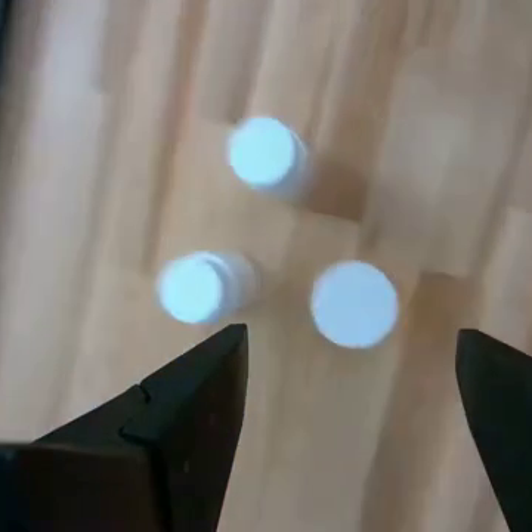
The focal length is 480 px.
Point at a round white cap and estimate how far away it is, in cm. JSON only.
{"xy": [353, 300], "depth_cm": 24.9}
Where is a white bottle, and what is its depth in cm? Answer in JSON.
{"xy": [210, 281], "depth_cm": 25.3}
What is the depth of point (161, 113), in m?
0.326
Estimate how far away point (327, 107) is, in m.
0.312
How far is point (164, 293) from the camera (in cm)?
25.6
